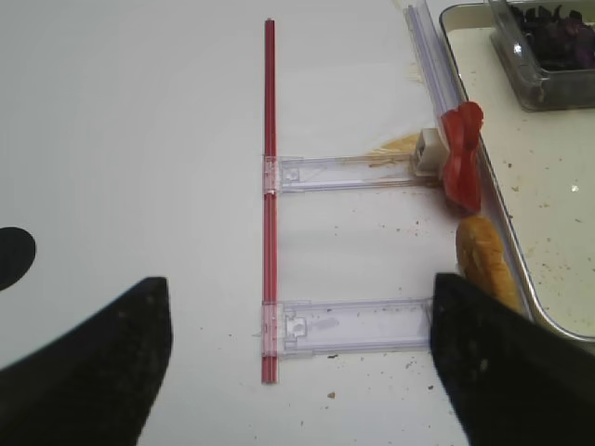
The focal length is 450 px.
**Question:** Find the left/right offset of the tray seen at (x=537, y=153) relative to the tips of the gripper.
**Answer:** Right 21 cm

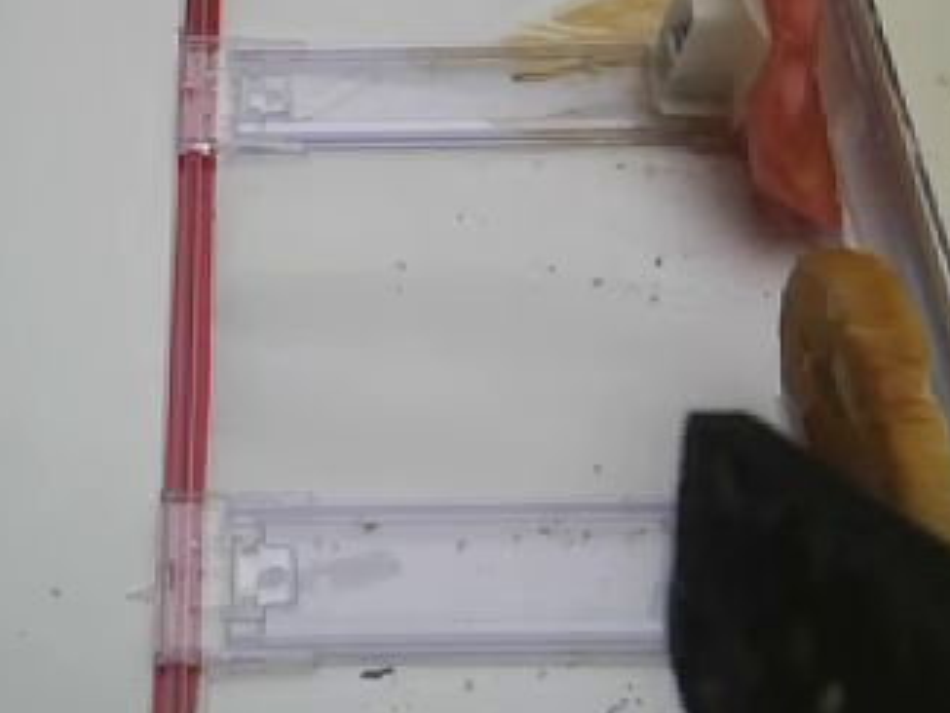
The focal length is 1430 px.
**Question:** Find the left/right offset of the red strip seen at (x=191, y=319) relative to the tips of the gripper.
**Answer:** Left 2 cm

